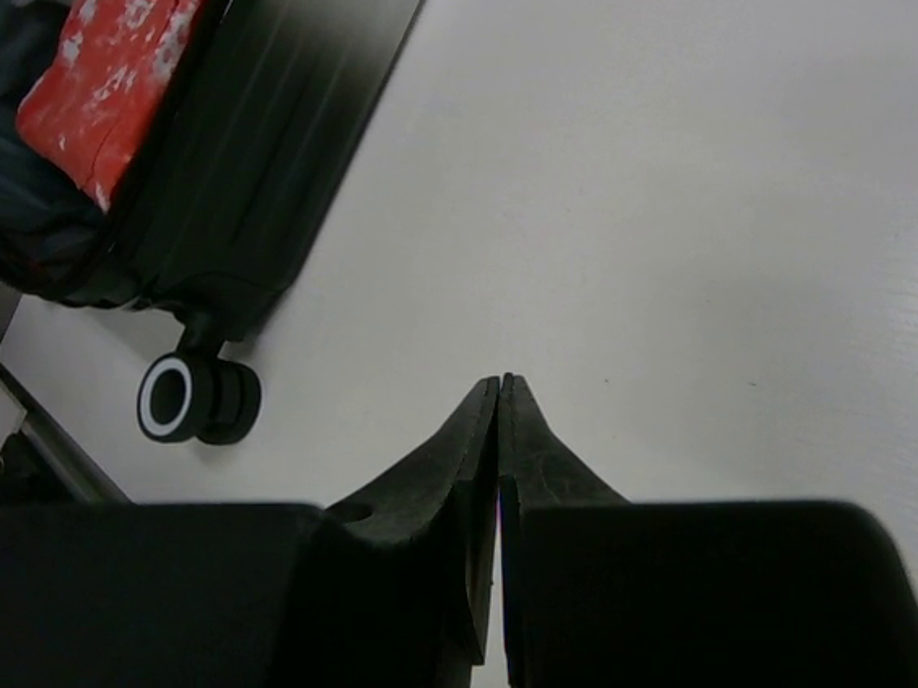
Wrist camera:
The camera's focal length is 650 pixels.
How broad is the caster wheel at (201, 397)? Answer in cm. No need to be exact. Leave out the unit.
5
How far from the camera would you say the caster wheel at (201, 397) is? Answer in cm. No need to be exact. Leave out the unit.
36
